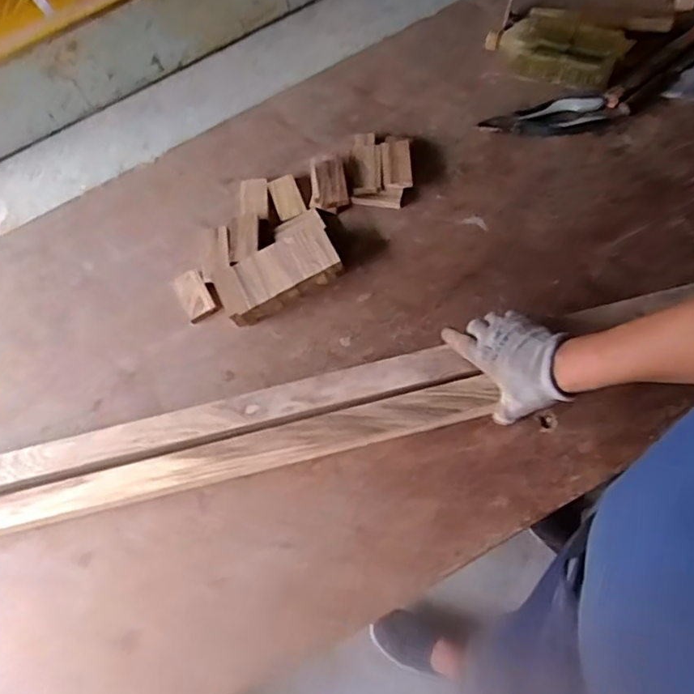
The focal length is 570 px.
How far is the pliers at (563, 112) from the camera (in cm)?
91.8
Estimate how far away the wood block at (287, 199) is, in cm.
94.7
